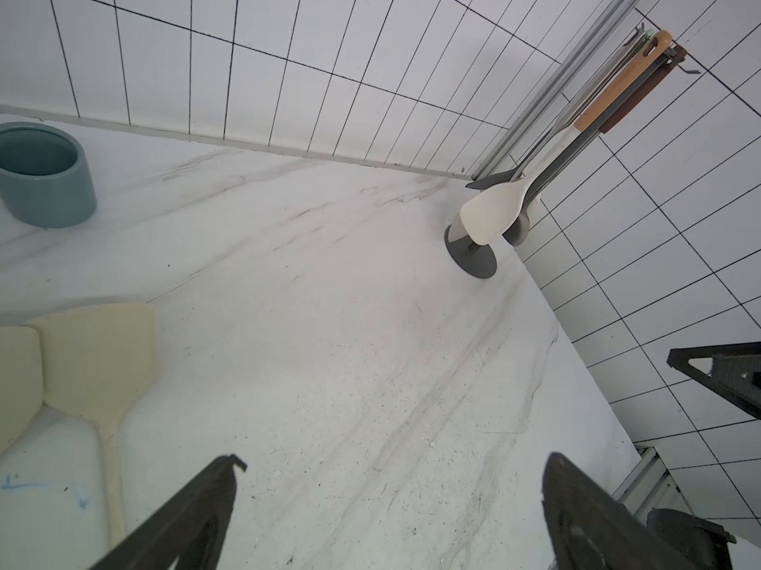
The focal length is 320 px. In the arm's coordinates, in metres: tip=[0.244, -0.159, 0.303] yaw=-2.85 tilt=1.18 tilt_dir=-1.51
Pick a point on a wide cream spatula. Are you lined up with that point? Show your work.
Wide cream spatula: pixel (95, 341)
Spot straight below the gripper: (232, 521)
Error right in the image ≈ -0.154 m
Error up in the image ≈ 0.123 m
Image right, in the arm's axes = (cos(yaw), sin(yaw)) = (cos(-2.85), sin(-2.85)) = (-0.958, -0.287)
Image up, in the arm's axes = (-sin(yaw), cos(yaw)) = (0.287, -0.958)
Move = error right * image right + error up * image up = -0.154 * (-0.958, -0.287) + 0.123 * (0.287, -0.958) = (0.183, -0.074) m
Goal = tip + move = (0.244, -0.159) + (0.183, -0.074) = (0.427, -0.233) m
Distance to move = sqrt(0.183^2 + (-0.074)^2) = 0.197 m
Lined up (within 0.02 m)? 0.197 >= 0.02, so no
